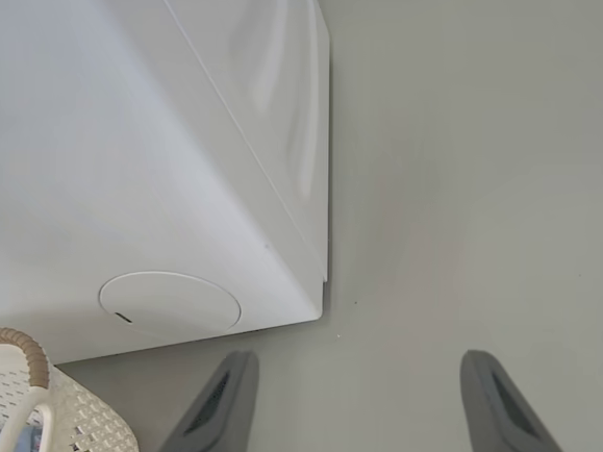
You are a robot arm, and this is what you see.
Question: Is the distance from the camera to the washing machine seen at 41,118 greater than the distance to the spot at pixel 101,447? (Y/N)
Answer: N.

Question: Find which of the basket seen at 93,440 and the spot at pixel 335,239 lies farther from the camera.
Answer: The spot at pixel 335,239 is deeper.

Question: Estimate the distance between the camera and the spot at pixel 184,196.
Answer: It's about 31.0 cm away.

